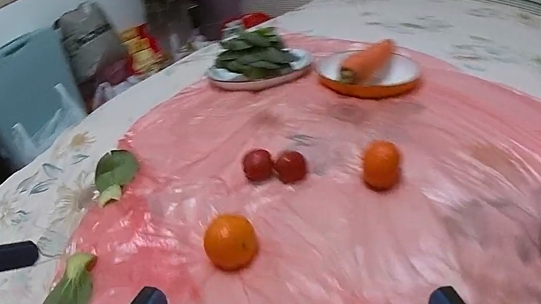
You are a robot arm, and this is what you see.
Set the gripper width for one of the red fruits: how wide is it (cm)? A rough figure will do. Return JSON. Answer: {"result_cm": 3}
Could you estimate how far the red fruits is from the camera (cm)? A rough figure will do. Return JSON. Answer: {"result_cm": 33}
